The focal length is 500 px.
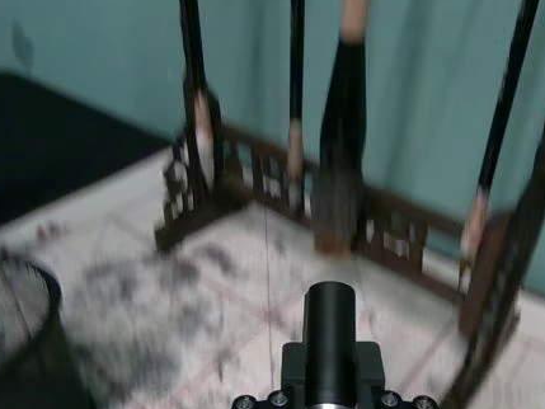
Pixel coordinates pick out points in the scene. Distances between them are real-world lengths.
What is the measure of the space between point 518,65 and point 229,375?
0.209 meters

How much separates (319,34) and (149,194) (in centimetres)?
19.1

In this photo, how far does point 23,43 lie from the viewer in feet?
2.625

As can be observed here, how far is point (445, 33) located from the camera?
1.119 ft

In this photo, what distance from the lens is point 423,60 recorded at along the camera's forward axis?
0.363 meters

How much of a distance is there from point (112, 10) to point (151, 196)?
317 mm

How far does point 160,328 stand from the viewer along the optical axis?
29.6 centimetres

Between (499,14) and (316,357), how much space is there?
26.4 centimetres

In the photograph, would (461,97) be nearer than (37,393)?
No

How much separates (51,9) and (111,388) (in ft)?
1.933

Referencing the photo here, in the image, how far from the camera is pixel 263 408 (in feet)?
0.466

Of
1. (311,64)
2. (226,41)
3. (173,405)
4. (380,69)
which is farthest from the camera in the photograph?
(226,41)

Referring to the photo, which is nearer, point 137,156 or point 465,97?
point 465,97

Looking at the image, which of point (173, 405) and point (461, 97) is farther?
point (461, 97)

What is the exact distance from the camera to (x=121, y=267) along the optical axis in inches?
13.12

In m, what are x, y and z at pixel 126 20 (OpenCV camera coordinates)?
(-0.168, -0.213, 0.588)

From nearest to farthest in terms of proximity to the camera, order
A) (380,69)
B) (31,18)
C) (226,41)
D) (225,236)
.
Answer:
1. (225,236)
2. (380,69)
3. (226,41)
4. (31,18)

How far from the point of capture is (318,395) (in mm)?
153

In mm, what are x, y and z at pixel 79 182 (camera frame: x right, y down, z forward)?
(-158, -18, 422)

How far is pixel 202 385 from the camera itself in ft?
0.880

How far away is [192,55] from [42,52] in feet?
1.736

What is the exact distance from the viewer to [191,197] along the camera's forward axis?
36.8cm

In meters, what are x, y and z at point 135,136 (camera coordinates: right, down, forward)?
(-0.132, -0.066, 0.493)
